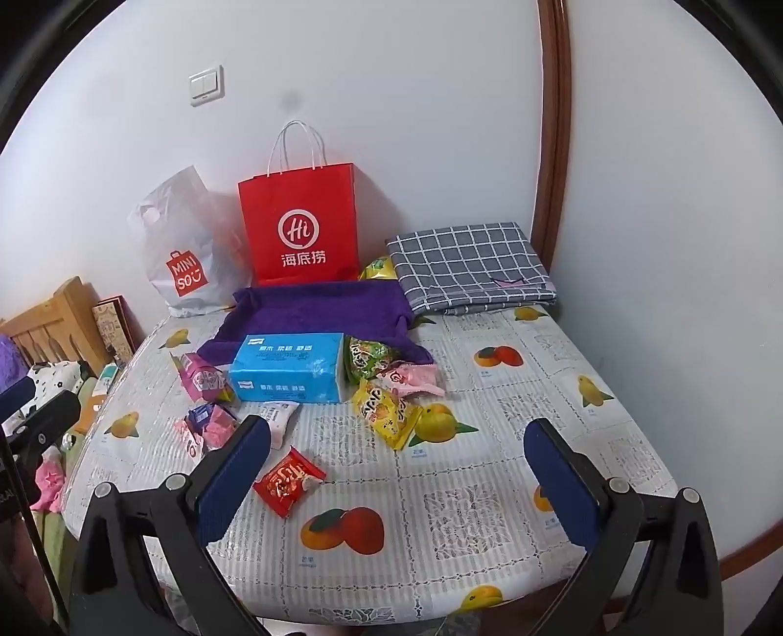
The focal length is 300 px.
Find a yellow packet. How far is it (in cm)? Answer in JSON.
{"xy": [392, 418], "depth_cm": 33.3}
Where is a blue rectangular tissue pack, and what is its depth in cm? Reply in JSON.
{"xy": [273, 367], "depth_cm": 36.1}
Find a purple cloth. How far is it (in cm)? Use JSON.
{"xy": [365, 310], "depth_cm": 57.5}
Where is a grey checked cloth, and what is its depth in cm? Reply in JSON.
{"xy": [460, 268], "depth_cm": 62.6}
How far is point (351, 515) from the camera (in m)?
0.26
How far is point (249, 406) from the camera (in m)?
0.38
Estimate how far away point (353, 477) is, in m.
0.30
